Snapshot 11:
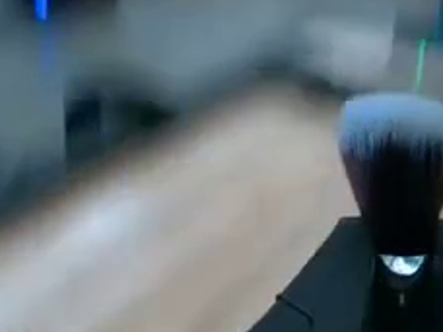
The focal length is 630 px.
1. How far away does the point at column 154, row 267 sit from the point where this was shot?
47.2 centimeters
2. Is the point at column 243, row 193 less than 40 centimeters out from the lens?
Nope
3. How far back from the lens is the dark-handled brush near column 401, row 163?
8.4 centimeters
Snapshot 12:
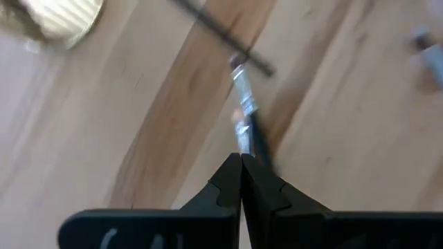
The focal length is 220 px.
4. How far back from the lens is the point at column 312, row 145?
13.6 centimeters
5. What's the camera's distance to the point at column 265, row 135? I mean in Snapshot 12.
13.9 centimeters
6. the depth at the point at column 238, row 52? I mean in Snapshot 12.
14.2 centimeters
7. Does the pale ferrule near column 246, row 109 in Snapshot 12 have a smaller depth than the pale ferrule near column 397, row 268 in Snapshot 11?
Nope
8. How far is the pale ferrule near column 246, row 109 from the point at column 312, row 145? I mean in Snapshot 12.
4.6 centimeters
